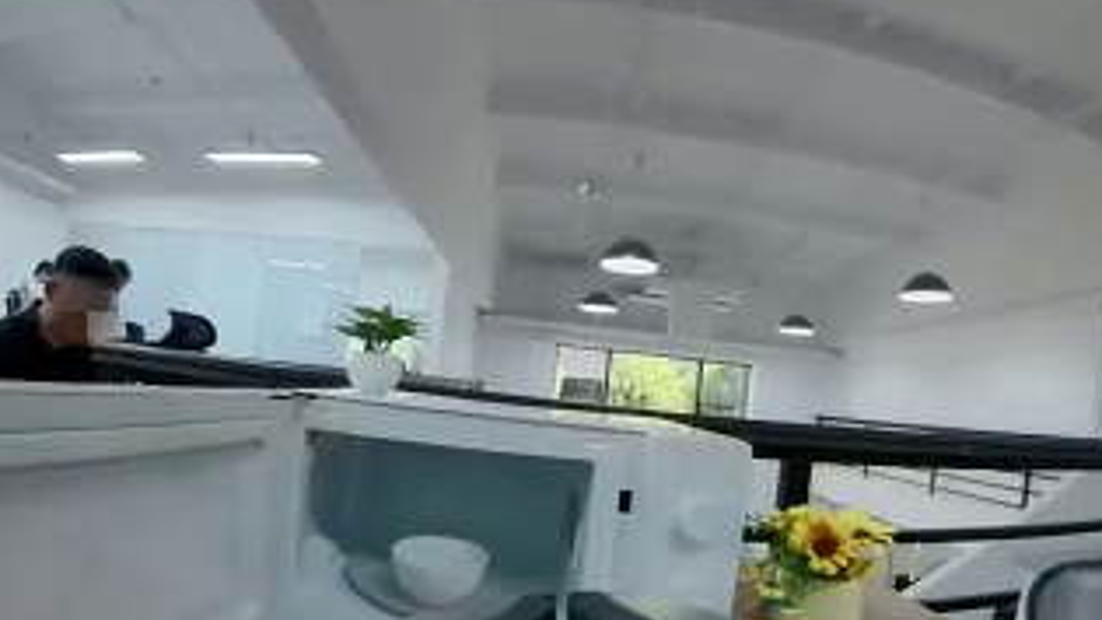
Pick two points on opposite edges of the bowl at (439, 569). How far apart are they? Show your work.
Real span ~ 9.3 cm
Edges: (393, 572), (484, 572)
Apparent span = 484 - 393 = 91 px
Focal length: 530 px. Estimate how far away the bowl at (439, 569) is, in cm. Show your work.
Distance = focal length * real span / apparent span = 530 * 9.3 / 91 = 54.2 cm
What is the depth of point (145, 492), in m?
0.286
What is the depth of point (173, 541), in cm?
31.4
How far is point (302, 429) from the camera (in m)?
0.470
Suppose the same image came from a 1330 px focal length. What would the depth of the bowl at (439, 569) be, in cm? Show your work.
Distance = focal length * real span / apparent span = 1330 * 9.3 / 91 = 135.9 cm
